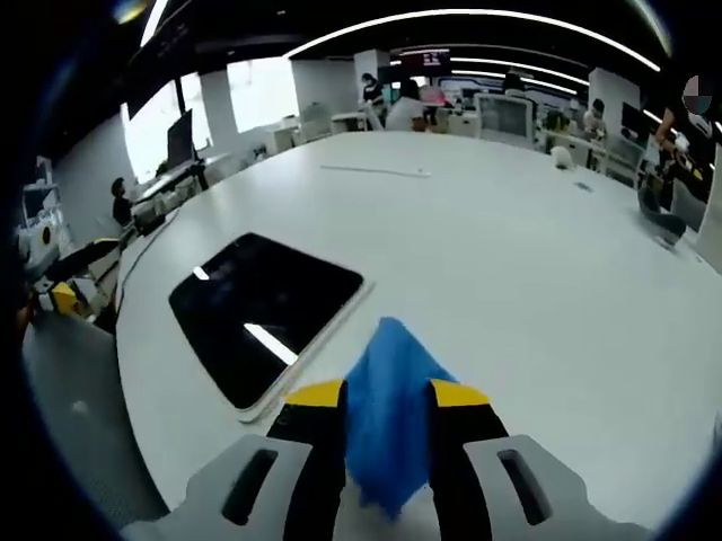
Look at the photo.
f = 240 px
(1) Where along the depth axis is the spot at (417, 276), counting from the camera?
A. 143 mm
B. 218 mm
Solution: B.
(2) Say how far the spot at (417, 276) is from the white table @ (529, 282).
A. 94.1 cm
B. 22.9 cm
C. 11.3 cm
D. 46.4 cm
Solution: C.
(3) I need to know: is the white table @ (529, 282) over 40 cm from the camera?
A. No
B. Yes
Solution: A.
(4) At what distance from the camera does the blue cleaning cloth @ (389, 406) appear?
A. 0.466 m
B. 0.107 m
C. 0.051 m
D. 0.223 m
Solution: B.
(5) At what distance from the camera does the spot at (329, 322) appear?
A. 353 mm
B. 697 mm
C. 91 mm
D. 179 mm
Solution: D.
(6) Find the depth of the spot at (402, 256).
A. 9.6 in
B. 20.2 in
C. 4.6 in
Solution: A.
